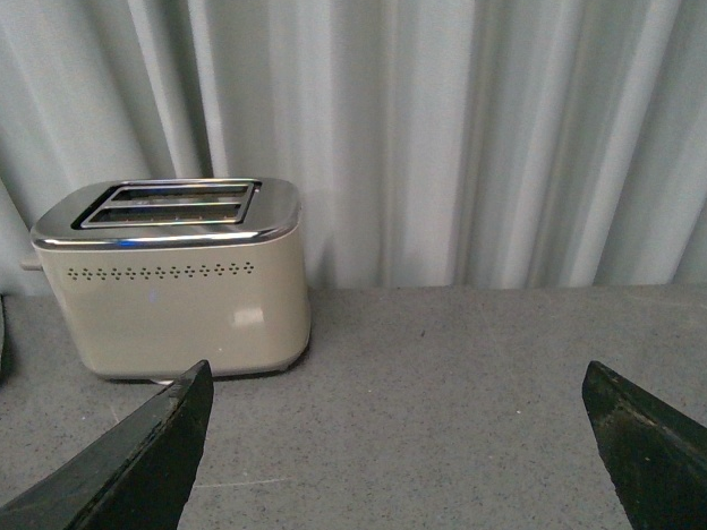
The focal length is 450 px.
I'd like the distance from the camera to the spot at pixel 181,147. Measure in centimeters. No need to be exact. Say it as you would aloud.
Answer: Fifty-six centimetres
What's the additional depth of the spot at pixel 218,193 compared with the spot at pixel 17,486? Measure in centimeters. No need to be exact. Say it as you would aloud.
Answer: Eleven centimetres
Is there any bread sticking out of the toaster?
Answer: No, no bread is sticking out of the toaster.
How far away does the pale grey curtain at 442,130 sit from the point where this was shot? Measure in centimeters. No need to be exact. Say it as you would aloud.
Answer: Fifty-five centimetres
At what distance from the camera does the spot at pixel 487,53 appear? Measure in centimeters. No need to be exact. Say it as you would aloud.
Answer: Fifty-three centimetres
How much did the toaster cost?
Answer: I can't tell from the photo how much the toaster cost.
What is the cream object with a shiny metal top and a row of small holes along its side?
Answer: It is a toaster.
